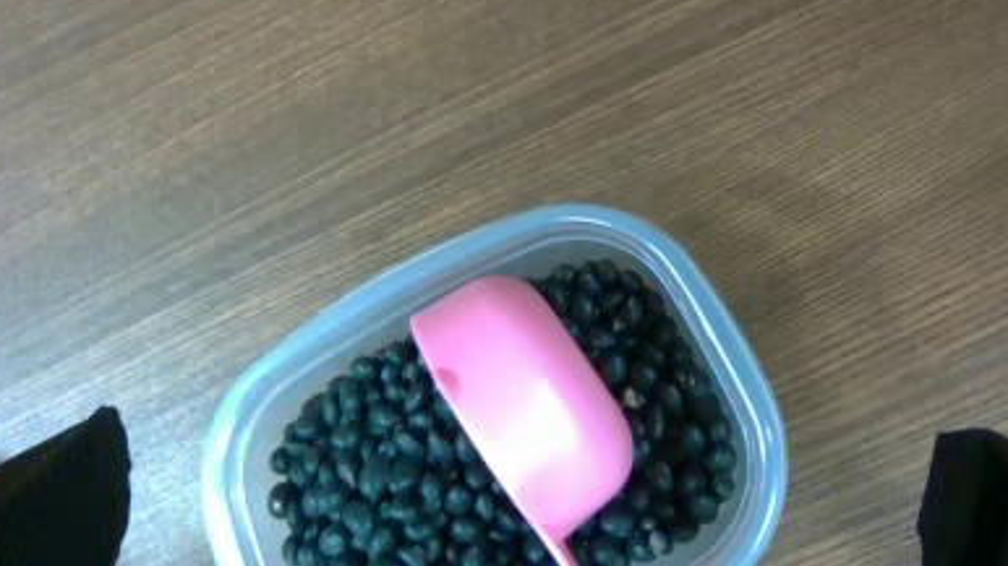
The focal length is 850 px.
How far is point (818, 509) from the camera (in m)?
0.278
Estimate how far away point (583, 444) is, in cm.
22.2
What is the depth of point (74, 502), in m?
0.083
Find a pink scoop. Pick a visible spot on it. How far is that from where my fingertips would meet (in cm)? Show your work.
Where the fingertips would meet: pixel (538, 468), depth: about 9.5 cm
Pink scoop: pixel (539, 416), depth: about 21.6 cm
Forward = object depth - fingertip depth = 21.6 - 9.5 = 12.1 cm
Right of the fingertips: about 0.0 cm
Down from the fingertips: about 3.1 cm
Straight-line distance = sqrt(forward^2 + right^2 + down^2) = sqrt(12.1^2 + 0.0^2 + 3.1^2) = 12.5 cm
